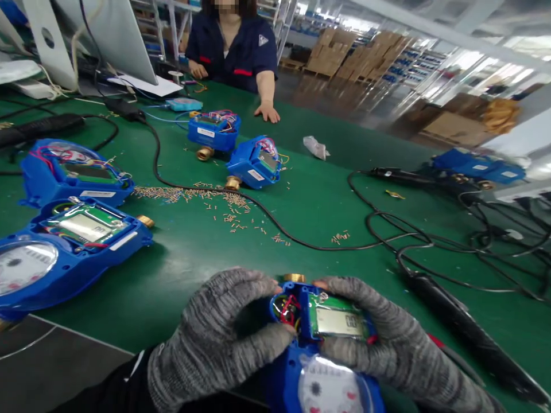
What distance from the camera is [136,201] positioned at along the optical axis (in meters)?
0.312

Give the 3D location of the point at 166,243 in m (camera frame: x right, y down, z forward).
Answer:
(-0.188, 0.083, 0.280)

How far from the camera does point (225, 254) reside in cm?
29.6

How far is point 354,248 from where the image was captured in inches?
15.47

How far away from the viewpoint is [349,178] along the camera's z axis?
58.0 centimetres

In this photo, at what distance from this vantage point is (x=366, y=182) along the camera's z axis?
0.599 meters

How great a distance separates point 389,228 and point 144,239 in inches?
19.95

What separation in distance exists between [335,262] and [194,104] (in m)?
0.797

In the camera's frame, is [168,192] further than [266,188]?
No

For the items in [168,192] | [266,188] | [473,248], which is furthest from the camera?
[473,248]

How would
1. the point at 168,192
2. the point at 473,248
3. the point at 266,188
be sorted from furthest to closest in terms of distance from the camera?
1. the point at 473,248
2. the point at 266,188
3. the point at 168,192

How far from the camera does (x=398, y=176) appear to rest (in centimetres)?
62.6

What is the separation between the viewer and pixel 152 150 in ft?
1.369

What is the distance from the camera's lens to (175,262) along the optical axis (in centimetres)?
26.4

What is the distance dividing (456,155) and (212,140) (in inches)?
35.01

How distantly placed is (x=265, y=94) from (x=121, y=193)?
840mm

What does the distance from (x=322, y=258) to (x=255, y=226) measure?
0.146 m

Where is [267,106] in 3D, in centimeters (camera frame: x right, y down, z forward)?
(-4.2, -56.4, 75.4)

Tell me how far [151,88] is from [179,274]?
2.666 feet

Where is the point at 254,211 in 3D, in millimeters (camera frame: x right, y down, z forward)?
(-48, 14, 377)

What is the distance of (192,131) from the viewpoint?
15.16 inches
